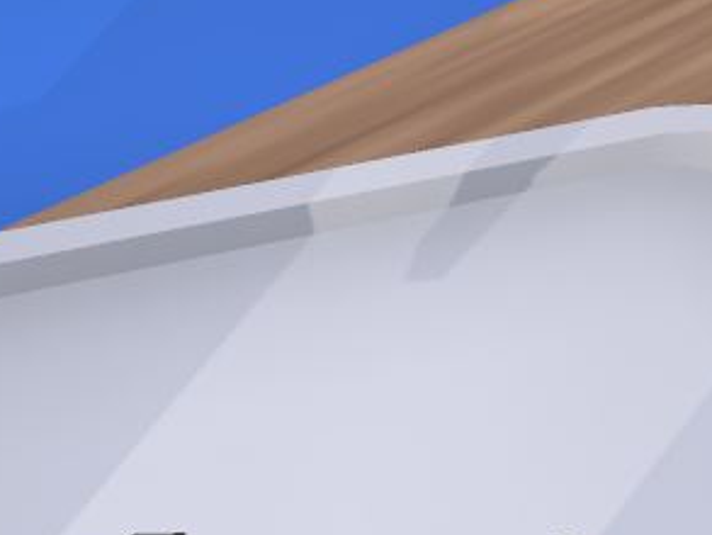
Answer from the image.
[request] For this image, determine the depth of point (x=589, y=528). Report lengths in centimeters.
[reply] ~17.7 centimeters
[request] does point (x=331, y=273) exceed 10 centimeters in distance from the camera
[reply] yes
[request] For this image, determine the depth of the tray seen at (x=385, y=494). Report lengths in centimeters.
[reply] ~18.2 centimeters
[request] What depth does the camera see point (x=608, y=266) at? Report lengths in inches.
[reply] ~7.8 inches
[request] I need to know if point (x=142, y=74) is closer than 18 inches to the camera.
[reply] yes
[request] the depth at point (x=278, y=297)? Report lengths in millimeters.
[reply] ~198 millimeters
